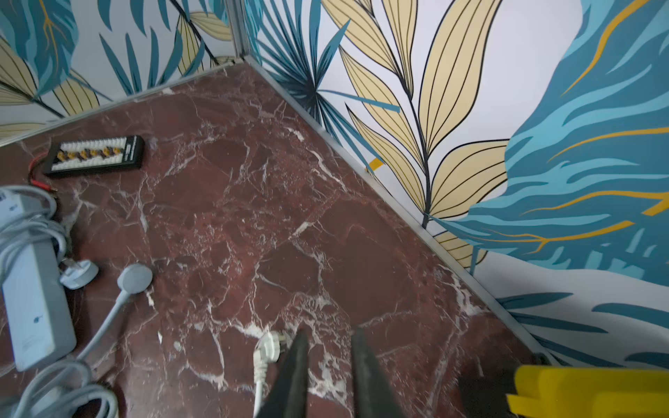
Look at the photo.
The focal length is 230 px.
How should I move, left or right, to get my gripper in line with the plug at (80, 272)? Going by the photo, left.
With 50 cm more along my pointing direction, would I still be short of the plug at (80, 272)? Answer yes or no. no
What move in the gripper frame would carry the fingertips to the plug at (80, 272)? It's 35.0 cm to the left, 13.6 cm down and 18.9 cm forward in the gripper's frame.
